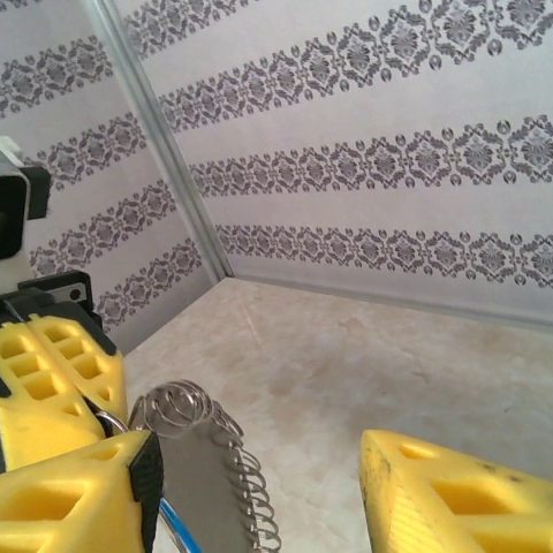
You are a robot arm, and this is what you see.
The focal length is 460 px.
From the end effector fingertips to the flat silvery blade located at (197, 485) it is 0.11 m.
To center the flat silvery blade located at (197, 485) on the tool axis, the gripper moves 0.02 m left and 0.08 m down.
